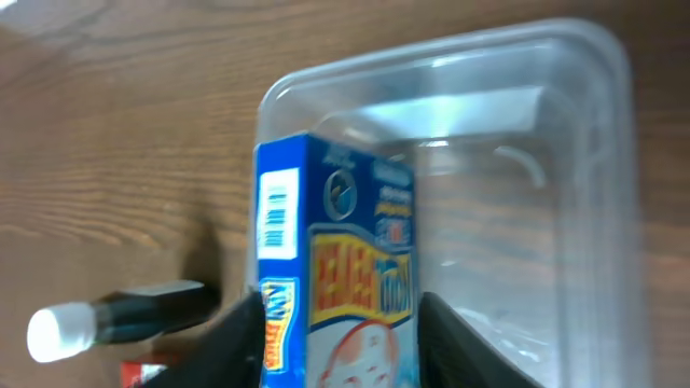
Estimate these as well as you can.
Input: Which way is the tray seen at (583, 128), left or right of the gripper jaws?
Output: Right
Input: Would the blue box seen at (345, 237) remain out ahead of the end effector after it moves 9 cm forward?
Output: No
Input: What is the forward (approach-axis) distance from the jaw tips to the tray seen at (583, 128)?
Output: 110 mm
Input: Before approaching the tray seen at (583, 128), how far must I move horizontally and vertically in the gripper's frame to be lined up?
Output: 127 mm to the right, 26 mm up
